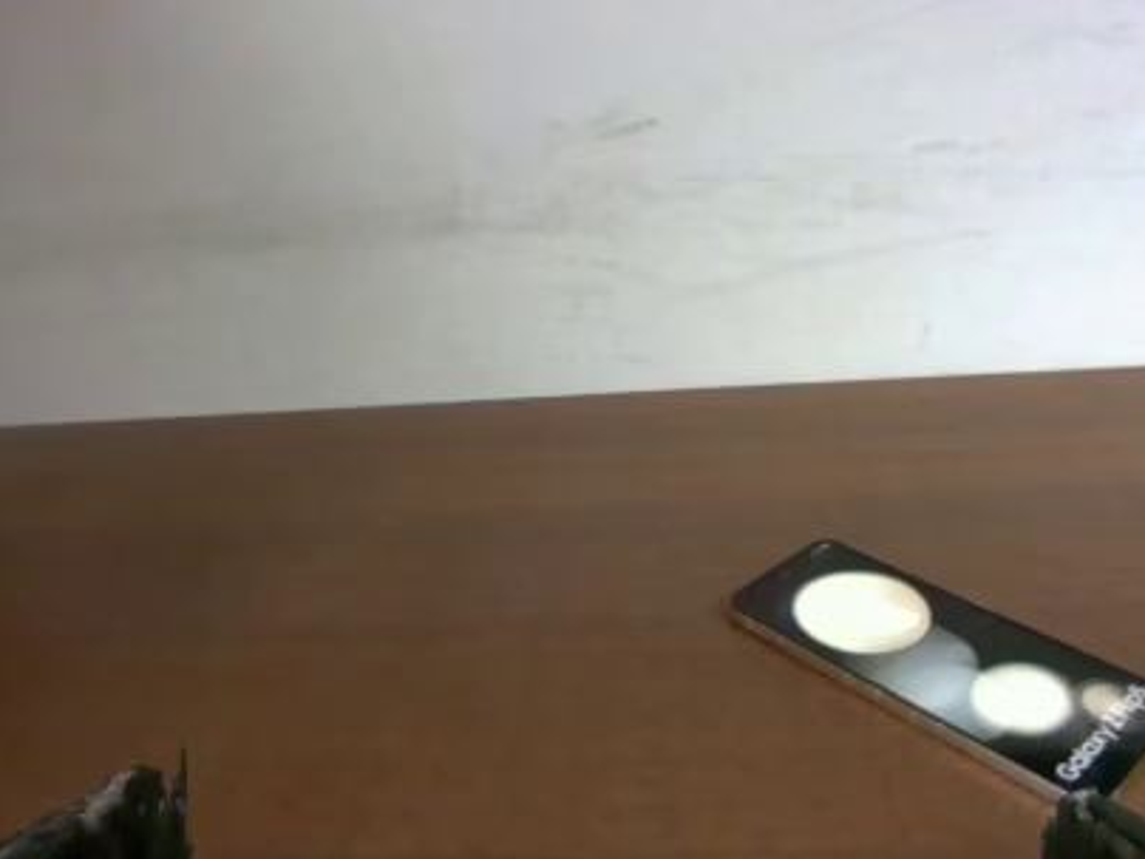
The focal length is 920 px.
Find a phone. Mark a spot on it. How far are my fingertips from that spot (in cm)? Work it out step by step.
Where the fingertips would meet: pixel (622, 837), depth: about 9.5 cm
Phone: pixel (1061, 718), depth: about 33.4 cm
Ahead = object depth - fingertip depth = 33.4 - 9.5 = 23.9 cm
Right of the fingertips: about 15.8 cm
Down from the fingertips: about 4.2 cm
Distance = sqrt(ahead^2 + right^2 + down^2) = sqrt(23.9^2 + 15.8^2 + 4.2^2) = 29.0 cm
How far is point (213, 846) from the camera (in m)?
0.33
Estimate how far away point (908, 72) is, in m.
0.53
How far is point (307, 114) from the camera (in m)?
0.57
